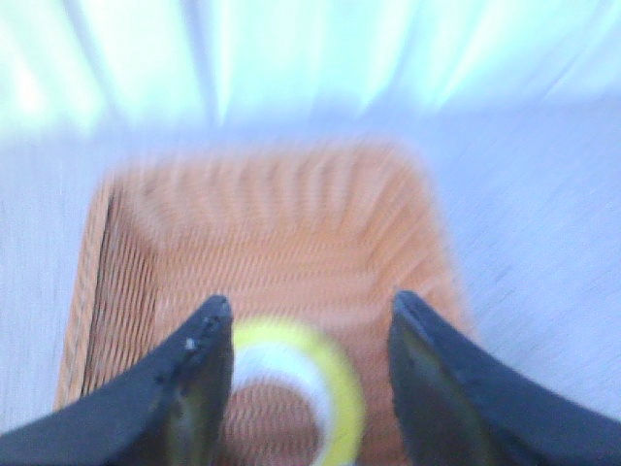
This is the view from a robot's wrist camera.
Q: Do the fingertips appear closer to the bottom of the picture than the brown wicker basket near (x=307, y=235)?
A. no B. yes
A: B. yes
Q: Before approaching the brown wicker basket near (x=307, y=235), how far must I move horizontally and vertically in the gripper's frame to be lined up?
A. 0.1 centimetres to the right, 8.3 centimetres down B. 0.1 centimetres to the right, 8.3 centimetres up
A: A. 0.1 centimetres to the right, 8.3 centimetres down
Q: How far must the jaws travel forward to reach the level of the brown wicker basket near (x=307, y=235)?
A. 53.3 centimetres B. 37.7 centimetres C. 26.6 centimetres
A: C. 26.6 centimetres
